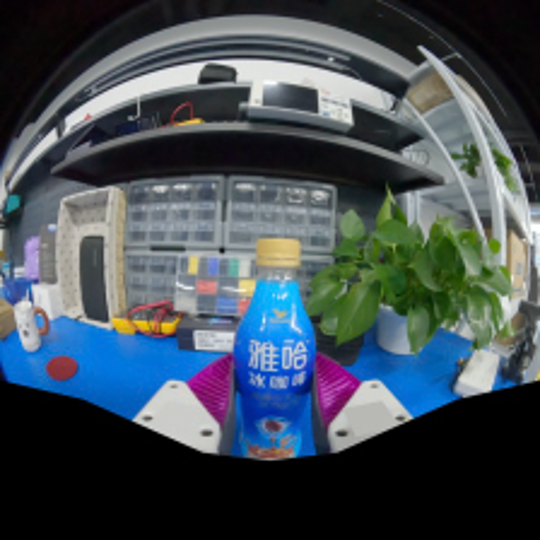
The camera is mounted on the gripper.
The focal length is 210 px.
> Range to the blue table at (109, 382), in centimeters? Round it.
Around 22 centimeters.
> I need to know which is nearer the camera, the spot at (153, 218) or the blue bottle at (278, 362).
the blue bottle at (278, 362)
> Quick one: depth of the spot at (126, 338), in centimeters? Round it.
37 centimeters or so.
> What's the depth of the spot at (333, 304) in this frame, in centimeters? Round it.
About 32 centimeters from the camera.
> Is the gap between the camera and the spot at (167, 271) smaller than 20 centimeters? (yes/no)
no
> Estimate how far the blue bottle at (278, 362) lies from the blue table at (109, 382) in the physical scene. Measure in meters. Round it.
About 0.31 meters apart.
